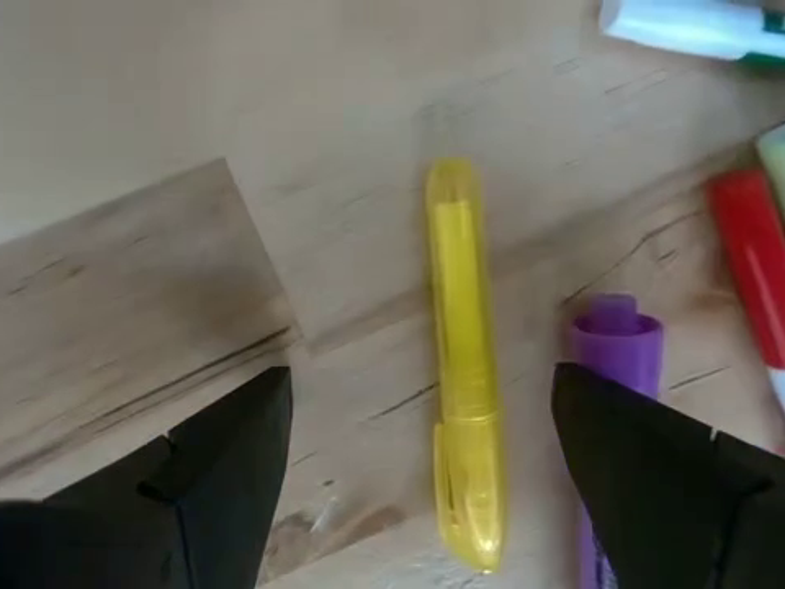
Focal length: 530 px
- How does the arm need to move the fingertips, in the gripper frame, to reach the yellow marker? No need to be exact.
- 7 millimetres to the right, 6 millimetres up, 3 millimetres forward
